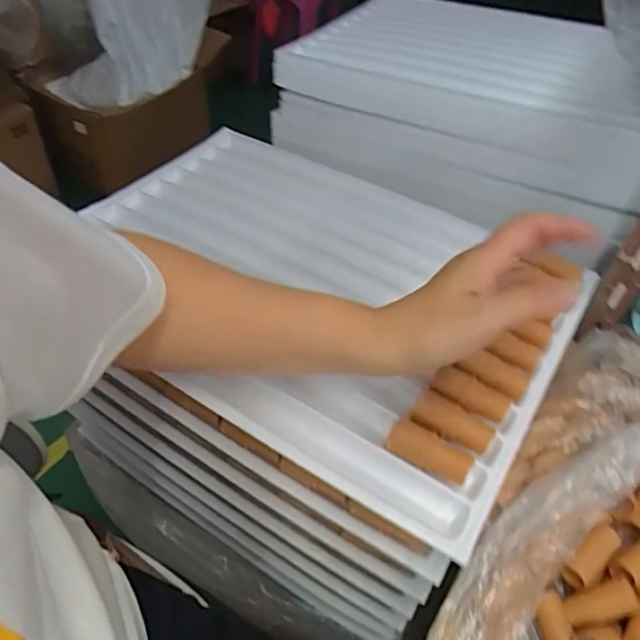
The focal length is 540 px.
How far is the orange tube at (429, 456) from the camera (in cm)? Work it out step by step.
Endpoints: (390, 431), (468, 472)
True span ≈ 6.0 cm
Span in the image = √((468 − 390)² + (472 − 431)²) = 88 px
Depth = focal length × true span / span in the image = 540 × 6.0 / 88 = 36.8 cm
